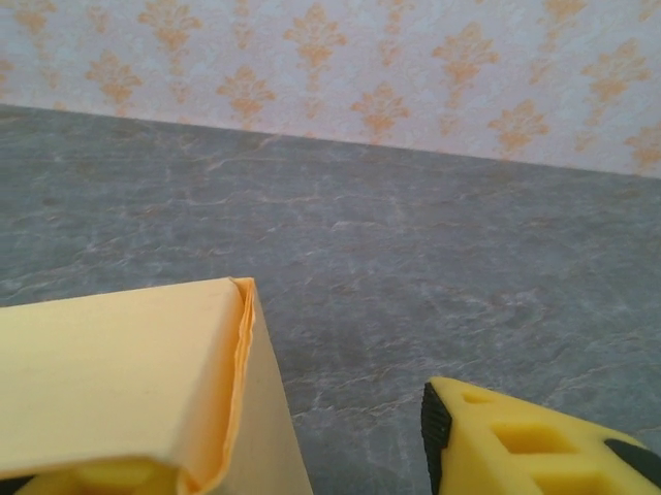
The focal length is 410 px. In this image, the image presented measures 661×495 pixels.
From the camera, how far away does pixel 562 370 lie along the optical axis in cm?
22.7

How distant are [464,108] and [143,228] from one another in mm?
322

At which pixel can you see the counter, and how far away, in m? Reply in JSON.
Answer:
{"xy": [435, 268], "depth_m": 0.286}

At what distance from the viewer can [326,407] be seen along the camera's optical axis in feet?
0.651

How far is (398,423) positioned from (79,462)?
0.163 m

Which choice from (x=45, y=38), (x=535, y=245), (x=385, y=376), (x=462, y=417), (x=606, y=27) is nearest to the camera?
(x=462, y=417)

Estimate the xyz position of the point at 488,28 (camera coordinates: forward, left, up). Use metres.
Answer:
(0.364, -0.139, 0.197)

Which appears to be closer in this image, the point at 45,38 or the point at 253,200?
the point at 253,200

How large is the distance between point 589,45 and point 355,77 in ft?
0.705

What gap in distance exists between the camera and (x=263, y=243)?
29.2 centimetres

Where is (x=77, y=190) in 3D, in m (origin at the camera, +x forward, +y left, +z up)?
(0.324, 0.208, 0.044)

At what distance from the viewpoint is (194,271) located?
10.39 inches

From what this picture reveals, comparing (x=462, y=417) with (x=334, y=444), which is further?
(x=334, y=444)

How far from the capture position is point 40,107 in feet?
1.447

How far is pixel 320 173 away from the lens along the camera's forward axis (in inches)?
14.86

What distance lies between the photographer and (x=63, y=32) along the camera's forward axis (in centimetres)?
40.1

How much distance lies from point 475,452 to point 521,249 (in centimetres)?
27.8

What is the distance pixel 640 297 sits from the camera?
0.922 ft
